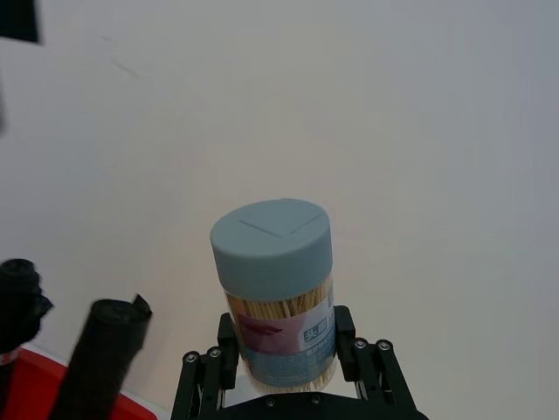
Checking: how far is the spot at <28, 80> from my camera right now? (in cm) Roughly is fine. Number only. 39
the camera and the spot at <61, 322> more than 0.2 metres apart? yes
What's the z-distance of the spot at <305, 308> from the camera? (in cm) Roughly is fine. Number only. 12
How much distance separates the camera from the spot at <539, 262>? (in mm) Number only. 348
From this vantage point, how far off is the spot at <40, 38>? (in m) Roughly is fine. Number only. 0.39
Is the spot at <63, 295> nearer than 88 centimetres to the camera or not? yes
